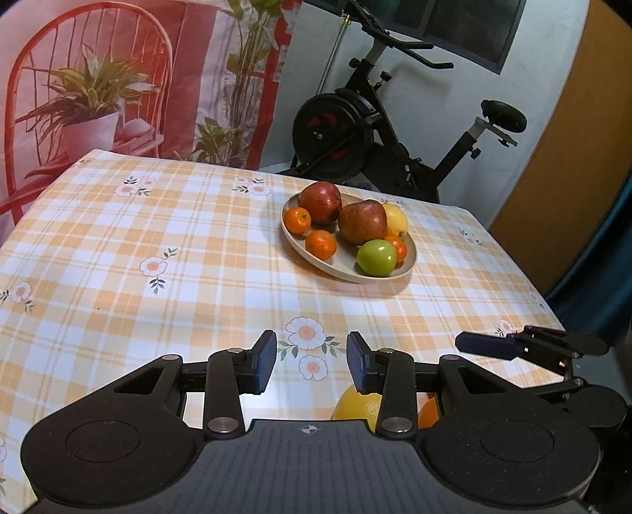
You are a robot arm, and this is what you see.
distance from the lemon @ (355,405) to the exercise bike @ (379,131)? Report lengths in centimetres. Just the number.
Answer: 133.1
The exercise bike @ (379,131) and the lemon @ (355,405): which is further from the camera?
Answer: exercise bike
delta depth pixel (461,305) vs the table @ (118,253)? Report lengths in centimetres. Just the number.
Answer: 9.2
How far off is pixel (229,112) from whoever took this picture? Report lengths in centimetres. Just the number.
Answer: 81.3
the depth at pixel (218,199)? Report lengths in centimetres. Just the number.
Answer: 41.7
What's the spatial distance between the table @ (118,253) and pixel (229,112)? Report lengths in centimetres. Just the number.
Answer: 70.4
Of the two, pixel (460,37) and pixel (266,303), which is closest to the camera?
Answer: pixel (266,303)
